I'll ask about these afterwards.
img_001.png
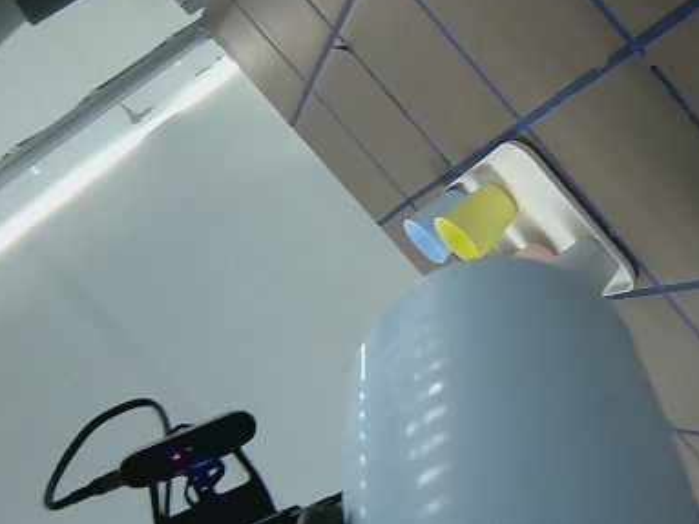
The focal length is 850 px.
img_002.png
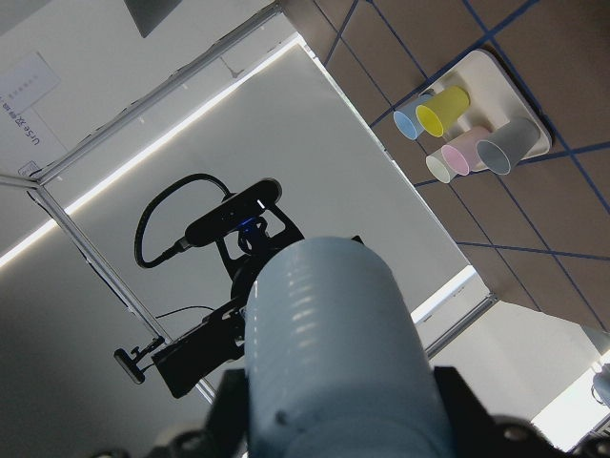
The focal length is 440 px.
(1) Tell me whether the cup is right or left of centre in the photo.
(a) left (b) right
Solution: b
